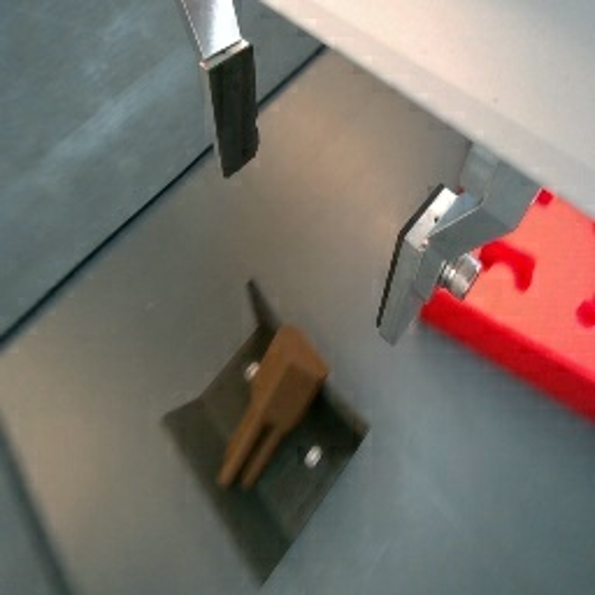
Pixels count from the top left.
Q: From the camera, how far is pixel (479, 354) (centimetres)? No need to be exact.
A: 33 cm
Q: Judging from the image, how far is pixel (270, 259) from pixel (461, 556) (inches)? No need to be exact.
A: 10 in
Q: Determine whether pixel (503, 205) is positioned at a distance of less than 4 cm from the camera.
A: No
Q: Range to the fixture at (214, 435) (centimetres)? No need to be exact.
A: 30 cm
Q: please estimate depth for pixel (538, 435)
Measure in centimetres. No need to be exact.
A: 30 cm
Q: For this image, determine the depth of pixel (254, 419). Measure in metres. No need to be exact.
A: 0.25 m
